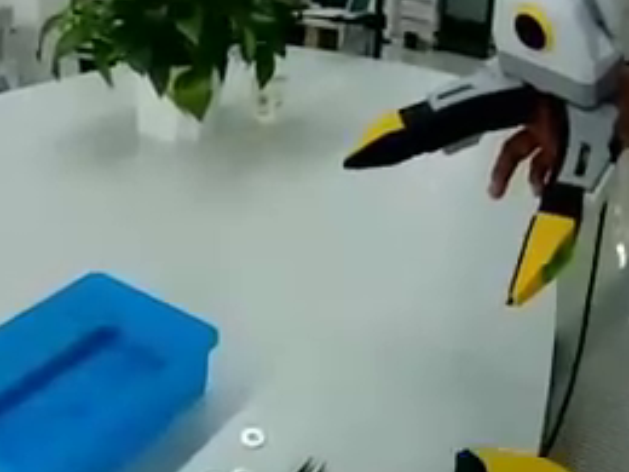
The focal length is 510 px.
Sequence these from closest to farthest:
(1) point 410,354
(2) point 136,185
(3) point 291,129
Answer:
(1) point 410,354, (2) point 136,185, (3) point 291,129

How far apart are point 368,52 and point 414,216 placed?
1.657 m

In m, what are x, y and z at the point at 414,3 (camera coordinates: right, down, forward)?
(1.423, -2.901, 6.025)

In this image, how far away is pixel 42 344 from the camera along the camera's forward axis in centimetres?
32.6

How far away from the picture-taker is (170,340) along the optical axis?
348 millimetres

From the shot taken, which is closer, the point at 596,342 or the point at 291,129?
the point at 596,342

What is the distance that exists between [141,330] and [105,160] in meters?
0.422

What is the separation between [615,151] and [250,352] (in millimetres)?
299

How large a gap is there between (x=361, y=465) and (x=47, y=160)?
24.69 inches

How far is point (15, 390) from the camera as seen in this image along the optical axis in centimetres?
30.2

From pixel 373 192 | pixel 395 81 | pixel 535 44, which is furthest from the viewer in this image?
pixel 395 81

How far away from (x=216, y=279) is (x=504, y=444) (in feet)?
0.965

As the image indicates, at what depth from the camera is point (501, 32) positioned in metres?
0.280

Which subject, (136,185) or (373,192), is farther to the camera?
(373,192)

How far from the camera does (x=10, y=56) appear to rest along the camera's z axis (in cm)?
228.8

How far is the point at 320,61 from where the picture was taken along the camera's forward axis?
163.8 cm

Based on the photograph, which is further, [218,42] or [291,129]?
[291,129]

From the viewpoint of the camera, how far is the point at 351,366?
15.49 inches

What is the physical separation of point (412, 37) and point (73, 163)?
6205 mm

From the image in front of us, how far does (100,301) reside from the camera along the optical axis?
0.368 m

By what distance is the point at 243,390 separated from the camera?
1.161ft

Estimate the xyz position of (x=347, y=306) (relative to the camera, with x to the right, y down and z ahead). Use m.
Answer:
(0.031, 0.063, 0.465)

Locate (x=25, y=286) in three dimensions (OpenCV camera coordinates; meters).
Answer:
(-0.262, 0.049, 0.414)
